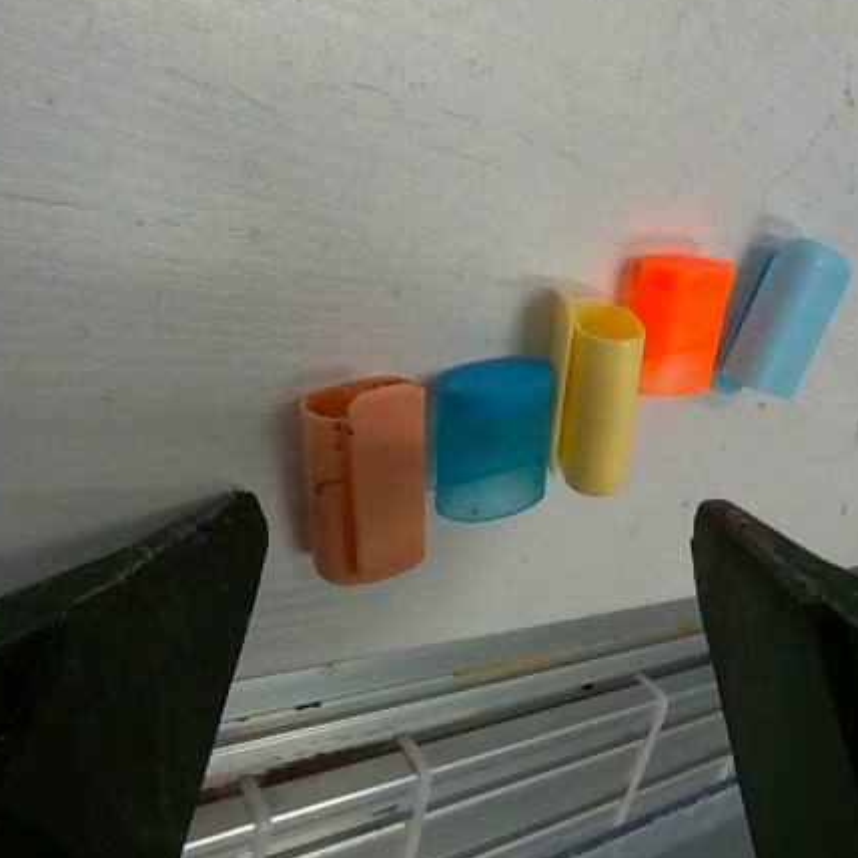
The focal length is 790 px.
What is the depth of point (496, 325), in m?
0.17
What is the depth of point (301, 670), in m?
0.19
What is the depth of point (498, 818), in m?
0.26
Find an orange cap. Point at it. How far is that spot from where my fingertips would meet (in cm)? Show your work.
Where the fingertips would meet: at (473, 515), depth ≈ 14.9 cm
Orange cap: at (680, 297), depth ≈ 17.8 cm
Forward = object depth - fingertip depth = 17.8 - 14.9 = 2.9 cm
Right of the fingertips ≈ 4.6 cm
Down from the fingertips ≈ -4.6 cm
Distance = √(forward² + right² + down²) = √(2.9² + 4.6² + (-4.6)²) = 7.1 cm
